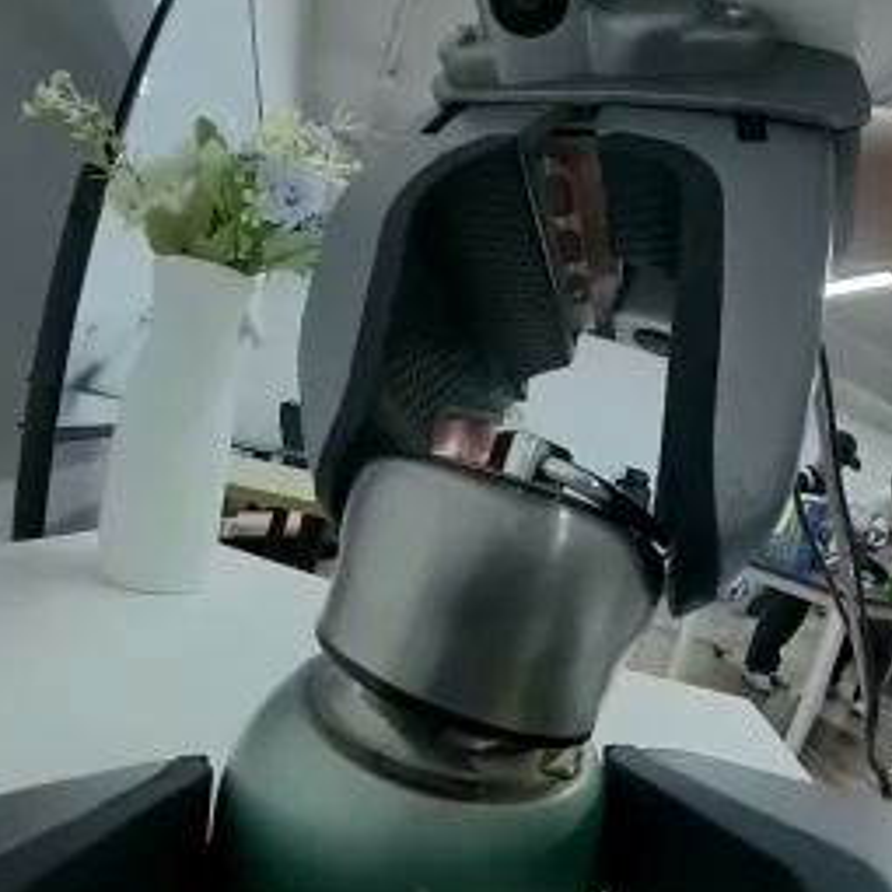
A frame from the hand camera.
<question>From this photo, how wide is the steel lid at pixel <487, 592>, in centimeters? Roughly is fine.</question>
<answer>5 cm</answer>
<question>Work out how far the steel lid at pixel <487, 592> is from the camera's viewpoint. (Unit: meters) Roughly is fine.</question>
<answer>0.07 m</answer>
